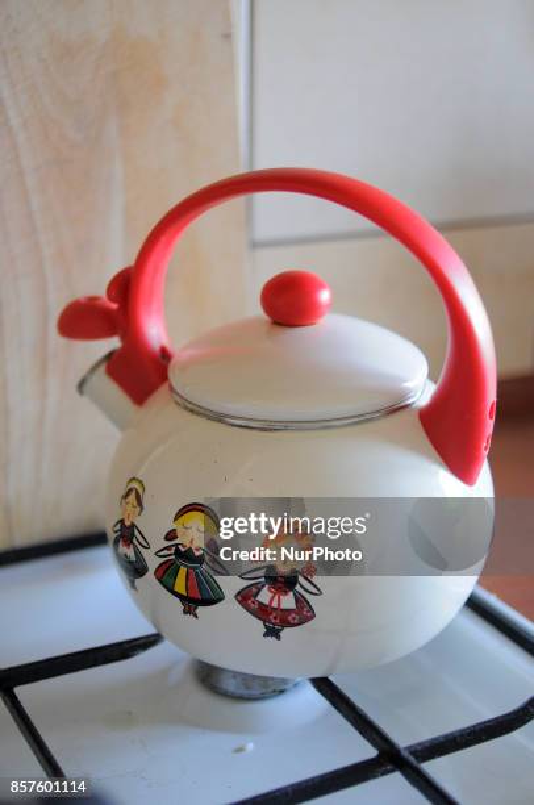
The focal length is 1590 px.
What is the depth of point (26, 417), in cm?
96.3
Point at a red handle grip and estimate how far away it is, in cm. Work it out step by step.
Location: (450, 275)
Edge pixels: (142, 251), (493, 354)
Size in the image = √((493 - 142)² + (354 - 251)²) = 366 px
True size ≈ 17.4 cm
Depth = focal length · true size / size in the image = 1590 · 17.4 / 366 = 75.6 cm
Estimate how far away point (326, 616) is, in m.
0.751
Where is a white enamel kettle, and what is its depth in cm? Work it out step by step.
Location: (287, 445)
Edge pixels: (279, 674), (295, 169)
Size in the image = √((295 - 279)² + (674 - 169)²) = 505 px
True size ≈ 24.1 cm
Depth = focal length · true size / size in the image = 1590 · 24.1 / 505 = 75.9 cm
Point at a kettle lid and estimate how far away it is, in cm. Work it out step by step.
Location: (297, 363)
Edge pixels: (171, 366), (424, 361)
Size in the image = √((424 - 171)² + (366 - 361)²) = 253 px
True size ≈ 12.2 cm
Depth = focal length · true size / size in the image = 1590 · 12.2 / 253 = 76.7 cm
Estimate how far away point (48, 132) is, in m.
0.908
